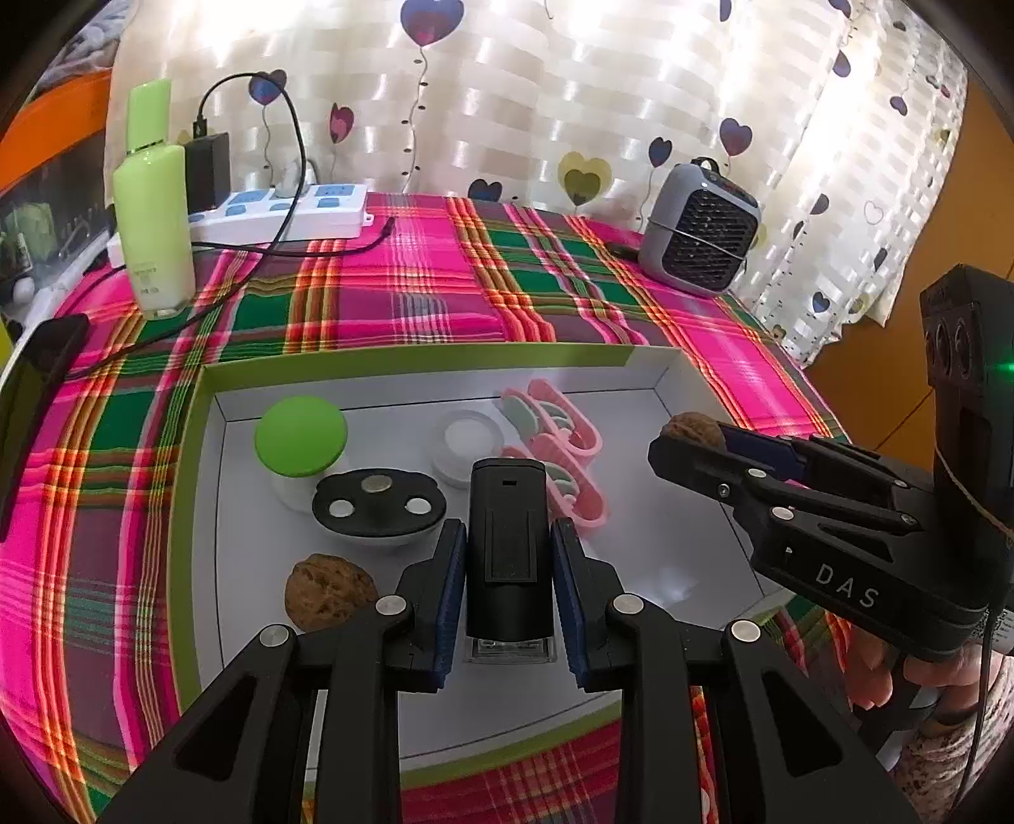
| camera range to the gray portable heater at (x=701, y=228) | 301 mm |
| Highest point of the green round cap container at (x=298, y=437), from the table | 31 mm |
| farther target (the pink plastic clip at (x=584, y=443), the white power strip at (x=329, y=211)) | The white power strip |
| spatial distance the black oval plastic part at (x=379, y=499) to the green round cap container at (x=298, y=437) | 34 mm |
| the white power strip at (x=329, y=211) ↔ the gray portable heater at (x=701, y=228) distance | 327 mm |
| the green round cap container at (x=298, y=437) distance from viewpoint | 116 mm |
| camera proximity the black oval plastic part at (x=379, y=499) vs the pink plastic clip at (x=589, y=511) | The black oval plastic part |
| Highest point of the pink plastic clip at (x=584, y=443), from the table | 19 mm |
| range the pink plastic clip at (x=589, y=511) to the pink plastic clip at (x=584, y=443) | 34 mm |
